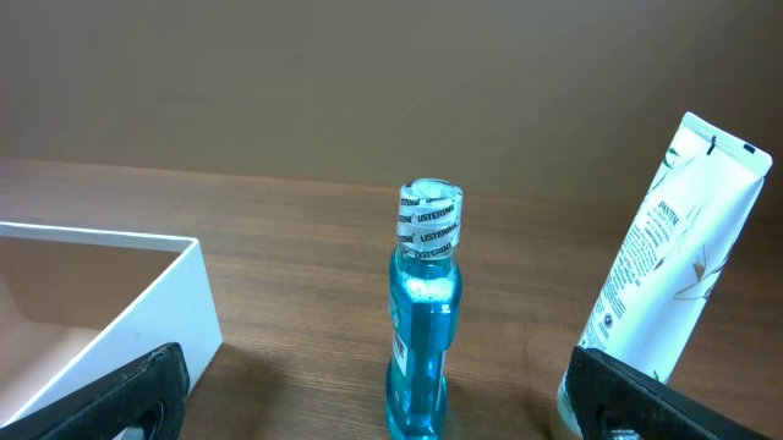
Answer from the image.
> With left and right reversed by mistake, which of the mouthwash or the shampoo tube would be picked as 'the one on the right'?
the mouthwash
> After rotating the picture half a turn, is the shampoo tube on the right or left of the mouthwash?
left
